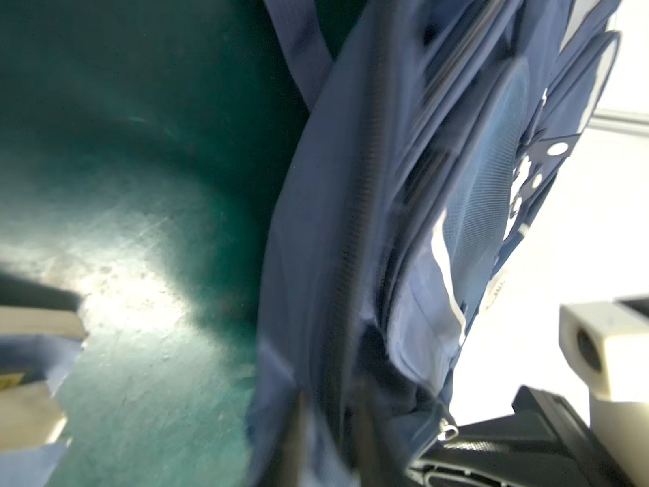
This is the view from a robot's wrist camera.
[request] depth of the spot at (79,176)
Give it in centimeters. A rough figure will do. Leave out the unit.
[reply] 9
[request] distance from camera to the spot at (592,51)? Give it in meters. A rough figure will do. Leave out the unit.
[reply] 0.22
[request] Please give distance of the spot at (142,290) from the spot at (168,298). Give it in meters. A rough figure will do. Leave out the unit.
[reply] 0.01
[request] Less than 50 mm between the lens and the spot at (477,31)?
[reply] No.
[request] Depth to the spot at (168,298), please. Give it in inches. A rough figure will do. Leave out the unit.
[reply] 5
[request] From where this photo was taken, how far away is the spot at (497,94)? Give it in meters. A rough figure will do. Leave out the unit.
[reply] 0.11
